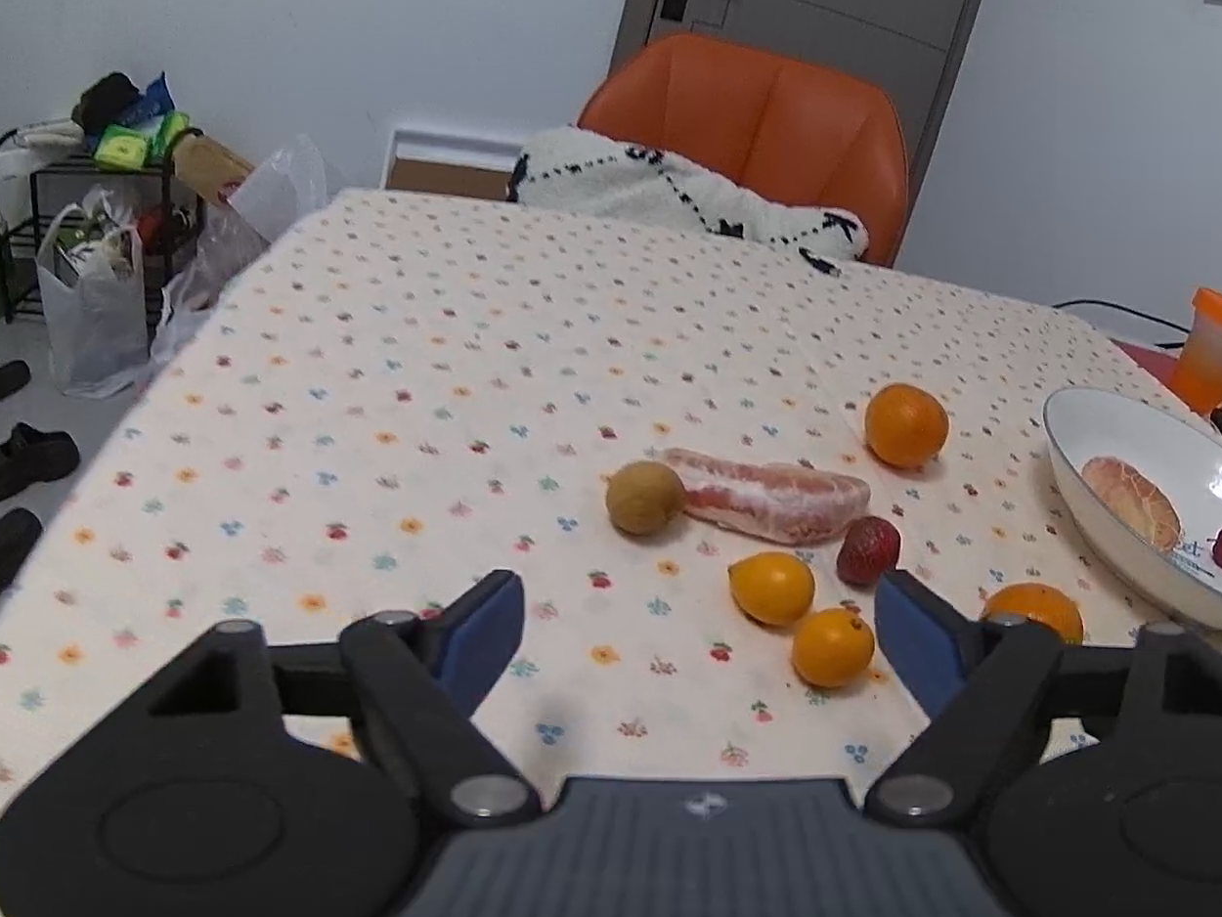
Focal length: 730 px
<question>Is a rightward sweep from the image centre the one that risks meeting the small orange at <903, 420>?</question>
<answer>yes</answer>
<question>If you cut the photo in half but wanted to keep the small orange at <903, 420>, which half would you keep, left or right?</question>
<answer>right</answer>
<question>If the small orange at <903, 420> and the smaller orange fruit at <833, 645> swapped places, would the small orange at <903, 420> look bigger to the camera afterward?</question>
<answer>yes</answer>
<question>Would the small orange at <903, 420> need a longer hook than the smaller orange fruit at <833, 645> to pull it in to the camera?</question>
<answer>yes</answer>
